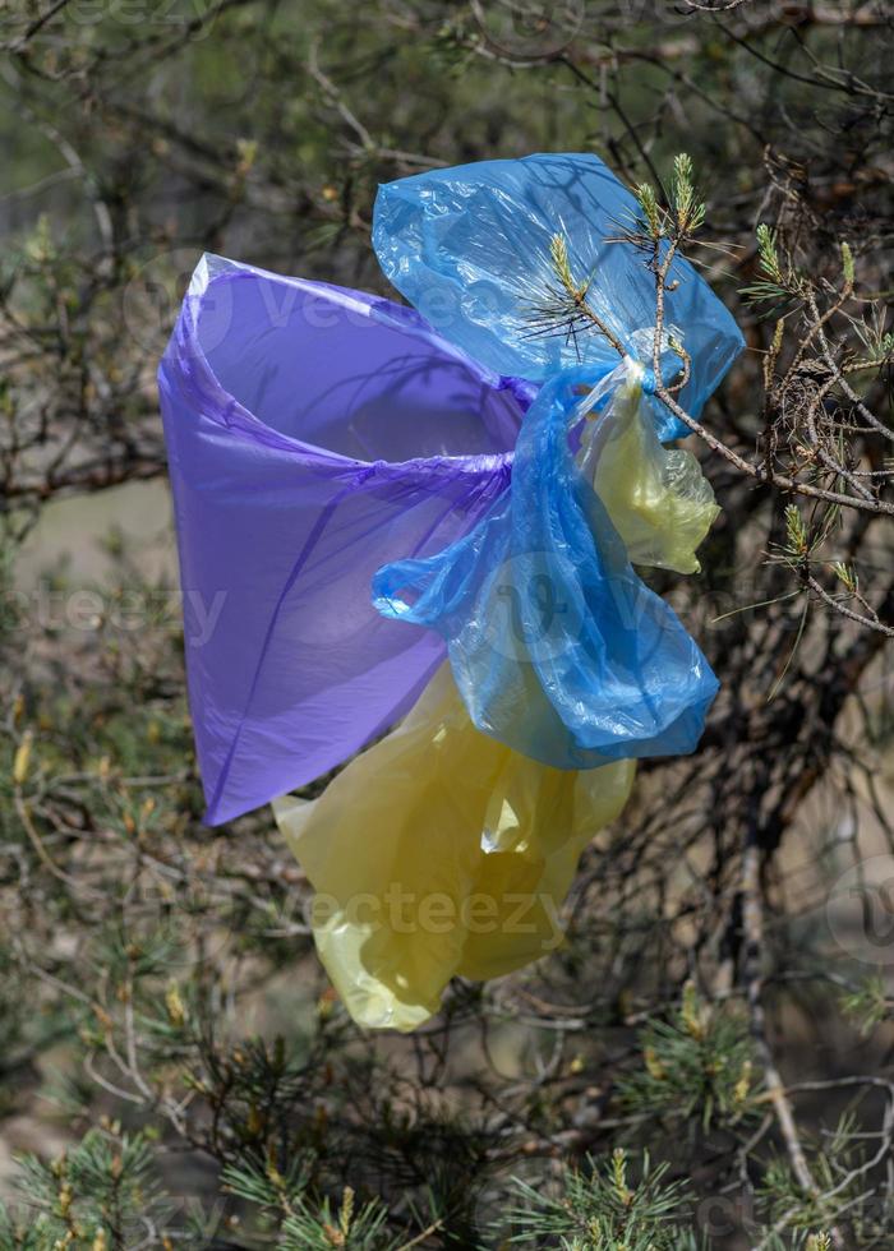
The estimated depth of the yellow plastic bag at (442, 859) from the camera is 1.51 m.
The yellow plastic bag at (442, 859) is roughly 0.27 m across.
